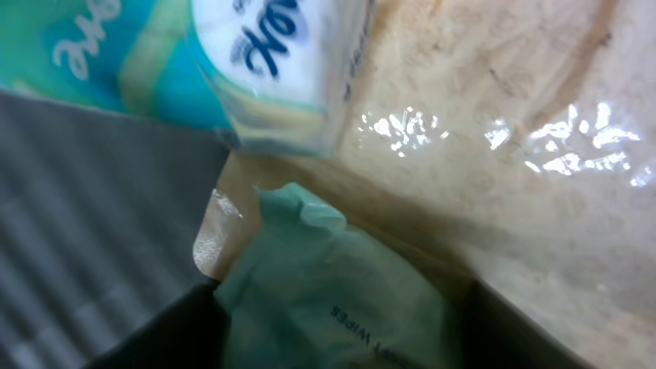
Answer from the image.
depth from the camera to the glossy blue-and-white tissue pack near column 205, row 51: 5.2 centimeters
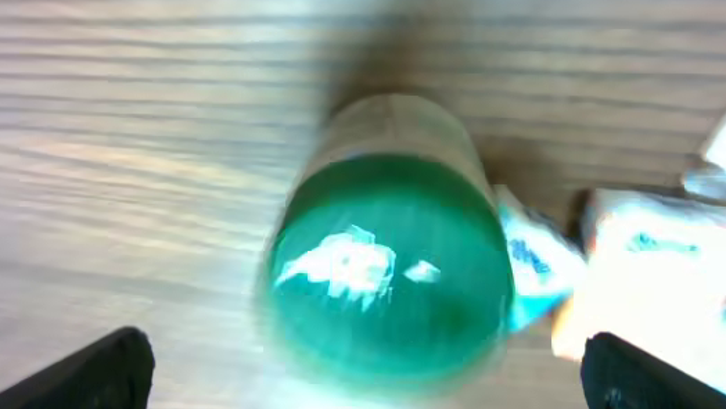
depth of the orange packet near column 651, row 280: 17.3 centimeters
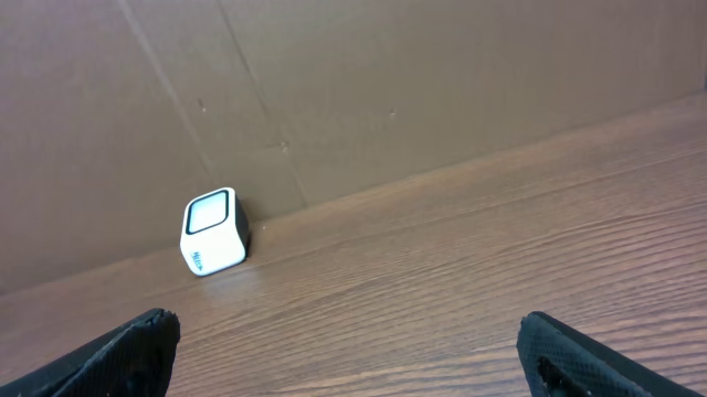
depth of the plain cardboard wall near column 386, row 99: 57.6 centimeters
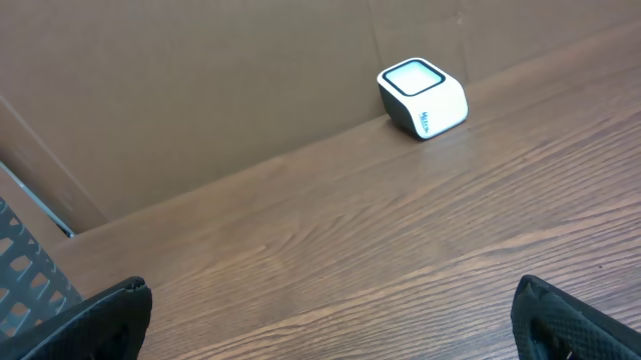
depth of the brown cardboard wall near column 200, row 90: 58.1 centimeters
